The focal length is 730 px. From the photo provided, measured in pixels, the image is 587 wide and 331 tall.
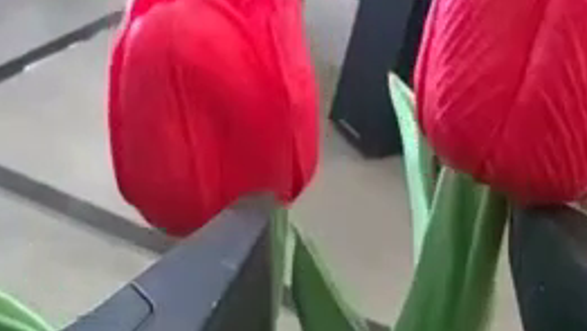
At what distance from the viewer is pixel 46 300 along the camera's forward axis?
1.586 meters

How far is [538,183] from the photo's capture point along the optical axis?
0.096 meters

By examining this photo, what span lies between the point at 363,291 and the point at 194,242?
5.726 ft

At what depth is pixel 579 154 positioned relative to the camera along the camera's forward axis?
0.307ft

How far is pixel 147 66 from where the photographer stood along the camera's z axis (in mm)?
108

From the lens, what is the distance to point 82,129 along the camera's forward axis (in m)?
2.130

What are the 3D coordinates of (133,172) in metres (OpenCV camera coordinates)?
(-0.024, 0.001, 0.115)

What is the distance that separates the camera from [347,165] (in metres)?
2.261

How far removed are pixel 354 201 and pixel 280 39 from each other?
200.6 centimetres

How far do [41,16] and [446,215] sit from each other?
277.5 centimetres

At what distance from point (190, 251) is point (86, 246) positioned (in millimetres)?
1728

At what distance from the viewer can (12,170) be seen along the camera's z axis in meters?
1.923

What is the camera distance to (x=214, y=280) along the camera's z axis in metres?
0.077

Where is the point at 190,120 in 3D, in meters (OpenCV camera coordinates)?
(-0.015, -0.007, 0.110)

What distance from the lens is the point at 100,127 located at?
215.9 cm

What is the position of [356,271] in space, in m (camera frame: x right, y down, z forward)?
(0.161, 0.260, 1.856)
